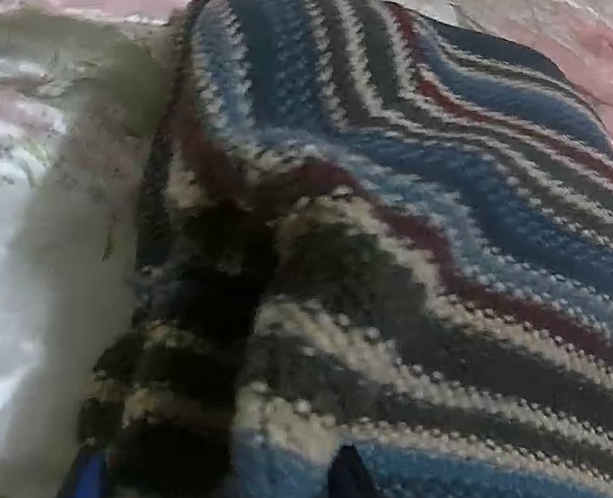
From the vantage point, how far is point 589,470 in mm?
160

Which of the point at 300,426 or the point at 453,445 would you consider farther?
the point at 453,445

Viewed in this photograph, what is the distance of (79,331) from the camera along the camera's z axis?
0.502 feet

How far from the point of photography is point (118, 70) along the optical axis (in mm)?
212

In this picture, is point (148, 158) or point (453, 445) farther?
point (148, 158)

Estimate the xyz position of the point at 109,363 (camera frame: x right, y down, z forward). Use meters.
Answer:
(-0.057, 0.033, 0.147)

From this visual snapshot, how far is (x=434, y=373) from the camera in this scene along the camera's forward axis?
0.15 m

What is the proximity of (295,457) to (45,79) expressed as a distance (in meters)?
0.18

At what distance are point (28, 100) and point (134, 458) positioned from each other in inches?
5.63

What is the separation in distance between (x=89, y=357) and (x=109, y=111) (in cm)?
10.2

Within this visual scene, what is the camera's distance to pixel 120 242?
0.18 m

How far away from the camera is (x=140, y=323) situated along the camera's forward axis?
16.2 cm

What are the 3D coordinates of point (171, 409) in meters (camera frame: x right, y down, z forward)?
(-0.032, 0.038, 0.122)

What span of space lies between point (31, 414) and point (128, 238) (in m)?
0.07

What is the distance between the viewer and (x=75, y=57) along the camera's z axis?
204 millimetres

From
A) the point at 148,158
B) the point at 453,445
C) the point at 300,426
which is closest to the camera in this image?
the point at 300,426

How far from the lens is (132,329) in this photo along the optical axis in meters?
0.16

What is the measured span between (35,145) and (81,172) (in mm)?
20

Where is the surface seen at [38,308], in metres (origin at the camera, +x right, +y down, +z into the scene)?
(-0.081, 0.017, 0.149)

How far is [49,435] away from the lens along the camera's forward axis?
0.433 feet

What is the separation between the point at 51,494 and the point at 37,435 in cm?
1.8

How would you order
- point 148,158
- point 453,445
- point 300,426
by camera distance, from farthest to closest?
point 148,158
point 453,445
point 300,426
